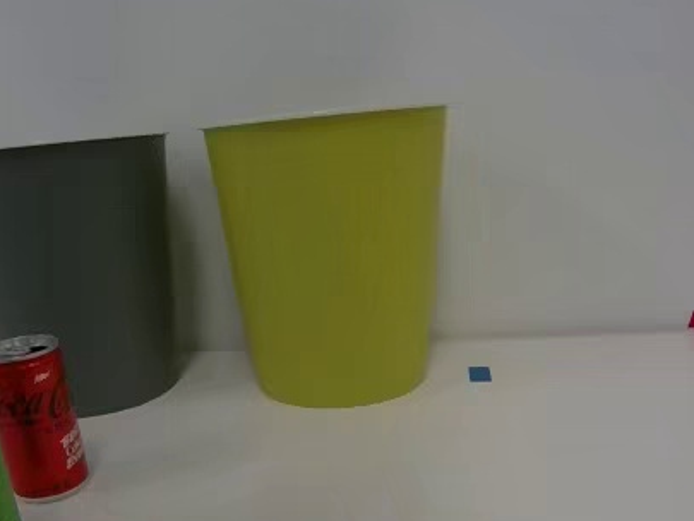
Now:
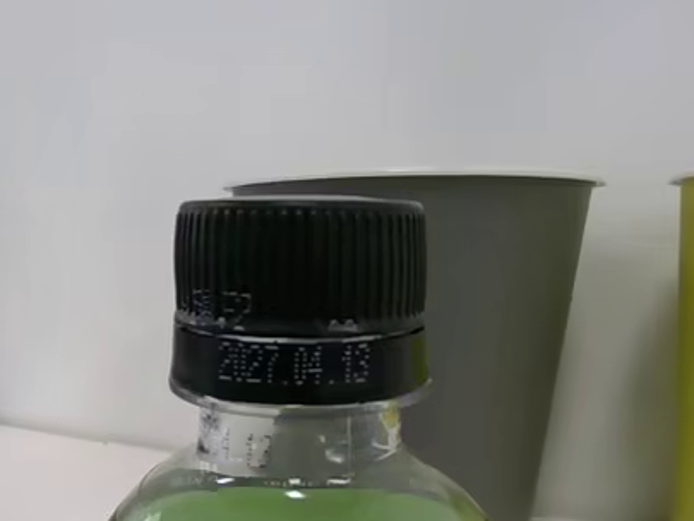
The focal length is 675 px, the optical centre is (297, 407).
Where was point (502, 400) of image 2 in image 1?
[124, 273]
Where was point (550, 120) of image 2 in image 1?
[145, 87]
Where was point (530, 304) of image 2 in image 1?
[125, 213]
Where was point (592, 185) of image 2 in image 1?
[151, 137]
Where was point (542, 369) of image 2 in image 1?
[148, 251]
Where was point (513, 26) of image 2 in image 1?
[107, 23]
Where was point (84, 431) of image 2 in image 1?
out of view
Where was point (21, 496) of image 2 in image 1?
out of view
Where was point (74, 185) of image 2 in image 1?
out of view
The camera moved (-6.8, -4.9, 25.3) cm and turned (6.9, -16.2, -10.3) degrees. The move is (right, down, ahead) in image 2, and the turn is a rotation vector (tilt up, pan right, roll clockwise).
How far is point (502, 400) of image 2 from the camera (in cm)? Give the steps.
Same point in image 1: (124, 273)
Lens distortion: small
Without the rotation = (124, 273) rotated by (-6.9, 16.2, 10.3) degrees = (337, 348)
Shift in x = 337 − 502 = -165 px
Pixels from centre = 337 − 297 = 40 px
Depth = (focal length × move right − pixels from centre × move ahead) / shift = (675 × (-6.8) − 40 × 25.3) / (-165) = (-4590 − 1012) / (-165) = -5602 / (-165) = 34.0 cm
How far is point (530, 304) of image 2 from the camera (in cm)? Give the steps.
Same point in image 1: (125, 213)
Lens distortion: small
Without the rotation = (125, 213) rotated by (-6.9, 16.2, 10.3) degrees = (349, 293)
Shift in x = 349 − 530 = -181 px
Pixels from centre = 349 − 297 = 52 px
Depth = (focal length × move right − pixels from centre × move ahead) / shift = (675 × (-6.8) − 52 × 25.3) / (-181) = (-4590 − 1315.6) / (-181) = -5905.6 / (-181) = 32.6 cm
